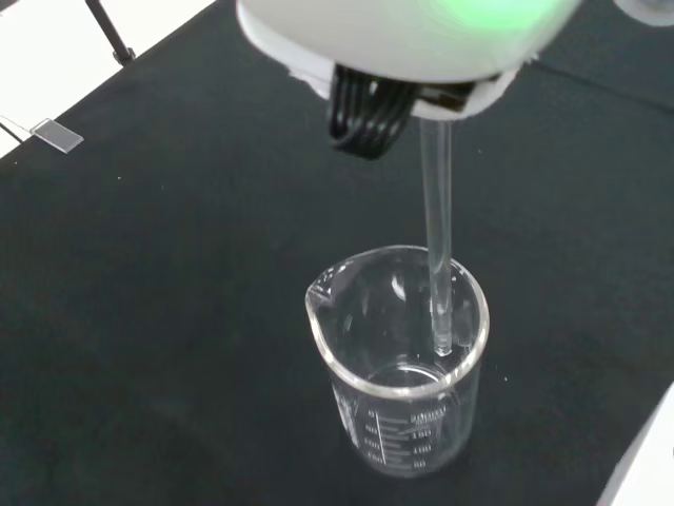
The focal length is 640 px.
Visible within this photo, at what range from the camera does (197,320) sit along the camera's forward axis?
369 millimetres

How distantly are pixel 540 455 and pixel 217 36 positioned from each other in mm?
415

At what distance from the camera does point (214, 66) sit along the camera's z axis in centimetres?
51.6

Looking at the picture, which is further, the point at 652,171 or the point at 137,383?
the point at 652,171

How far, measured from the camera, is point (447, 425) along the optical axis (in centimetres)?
26.0

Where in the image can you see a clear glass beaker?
(402, 361)

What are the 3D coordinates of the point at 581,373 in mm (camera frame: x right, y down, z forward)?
(120, 60, 322)

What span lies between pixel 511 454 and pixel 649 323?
0.104 meters

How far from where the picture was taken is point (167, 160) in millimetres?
455

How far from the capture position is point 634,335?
331 millimetres

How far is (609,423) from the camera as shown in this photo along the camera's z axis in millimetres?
305

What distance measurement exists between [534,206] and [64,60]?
5.320ft

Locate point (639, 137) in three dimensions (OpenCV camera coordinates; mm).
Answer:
(191, -74, 414)

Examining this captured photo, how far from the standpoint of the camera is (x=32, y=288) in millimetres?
398

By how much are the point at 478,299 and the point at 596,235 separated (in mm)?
164

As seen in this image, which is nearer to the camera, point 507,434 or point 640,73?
point 507,434

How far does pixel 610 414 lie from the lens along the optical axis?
30.7 cm

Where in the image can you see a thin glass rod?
(435, 244)

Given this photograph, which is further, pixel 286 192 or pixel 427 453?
pixel 286 192
